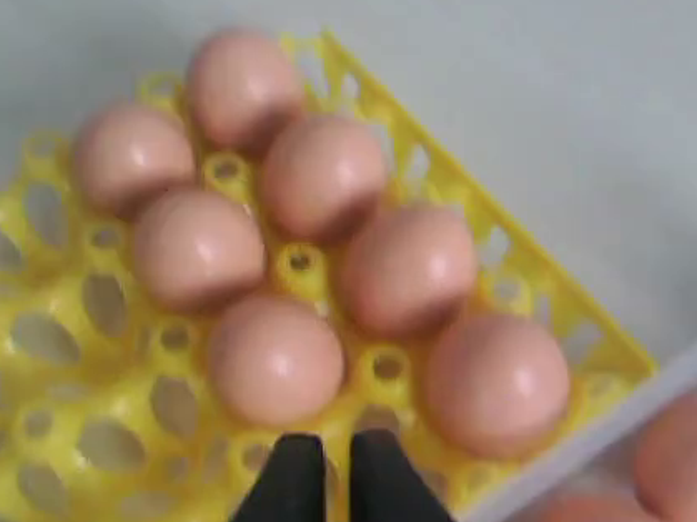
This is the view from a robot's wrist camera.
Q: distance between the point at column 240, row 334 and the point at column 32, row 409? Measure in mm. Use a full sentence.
Measured in 3D, the distance from the point at column 240, row 334 to the point at column 32, row 409 is 75 mm.
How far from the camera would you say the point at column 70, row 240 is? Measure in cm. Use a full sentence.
The range from the camera to the point at column 70, row 240 is 28.5 cm.
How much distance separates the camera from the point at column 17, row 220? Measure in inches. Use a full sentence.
The camera is separated from the point at column 17, row 220 by 11.3 in.
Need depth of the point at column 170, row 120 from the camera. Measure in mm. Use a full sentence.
The point at column 170, row 120 sits 276 mm from the camera.
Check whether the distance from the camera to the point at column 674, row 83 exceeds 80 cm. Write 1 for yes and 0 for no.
0
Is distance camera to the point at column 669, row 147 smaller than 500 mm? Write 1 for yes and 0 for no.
1
